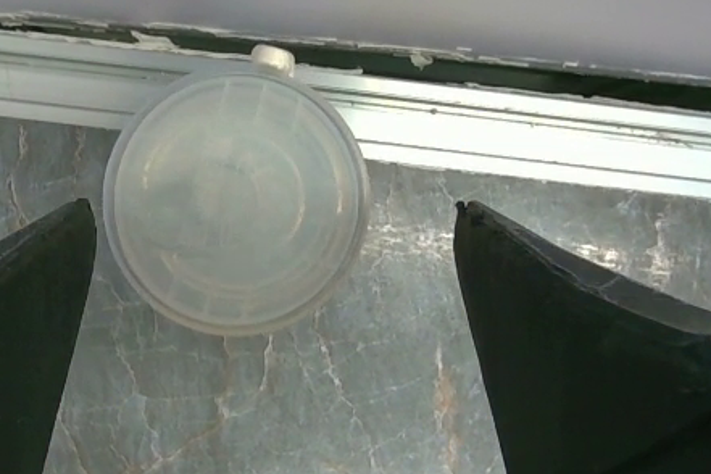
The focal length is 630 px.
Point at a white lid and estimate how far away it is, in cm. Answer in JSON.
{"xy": [239, 191], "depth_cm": 15.6}
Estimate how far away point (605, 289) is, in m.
0.093
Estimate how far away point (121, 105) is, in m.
0.340
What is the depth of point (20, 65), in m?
0.348
